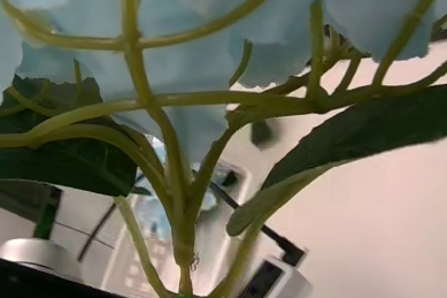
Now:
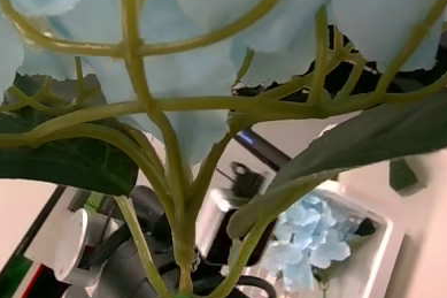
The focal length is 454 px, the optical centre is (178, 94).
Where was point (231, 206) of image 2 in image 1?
hidden
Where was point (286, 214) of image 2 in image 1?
hidden
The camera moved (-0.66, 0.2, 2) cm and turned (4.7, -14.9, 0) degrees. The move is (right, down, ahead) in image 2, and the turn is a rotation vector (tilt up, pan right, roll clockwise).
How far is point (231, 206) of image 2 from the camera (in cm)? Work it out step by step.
Match in image 1: hidden, so can't triangulate
Estimated depth ≈ 27.0 cm
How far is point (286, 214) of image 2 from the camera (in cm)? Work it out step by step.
Match in image 1: hidden, so can't triangulate
Estimated depth ≈ 68.4 cm
